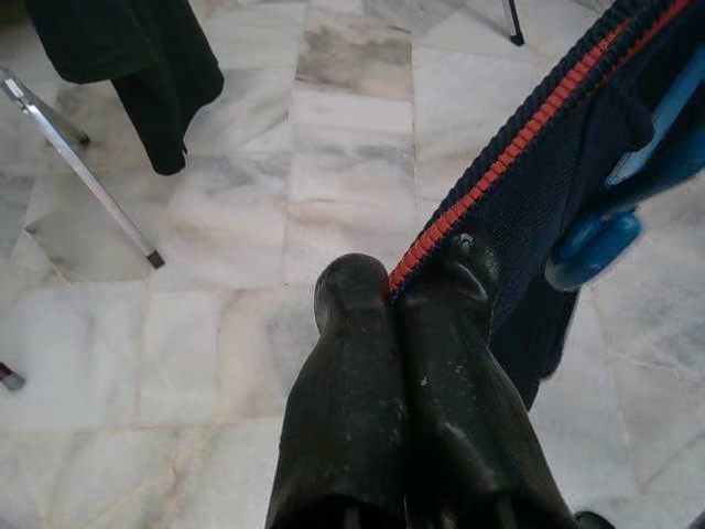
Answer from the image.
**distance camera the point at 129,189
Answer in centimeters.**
Roughly 94.2 centimeters.

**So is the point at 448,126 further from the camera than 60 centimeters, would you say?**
Yes.

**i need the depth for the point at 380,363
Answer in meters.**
Roughly 0.063 meters.

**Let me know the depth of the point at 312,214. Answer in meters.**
Roughly 0.900 meters.

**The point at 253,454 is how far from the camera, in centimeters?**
Roughly 71.5 centimeters.

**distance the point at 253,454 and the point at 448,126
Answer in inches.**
Roughly 30.8 inches.

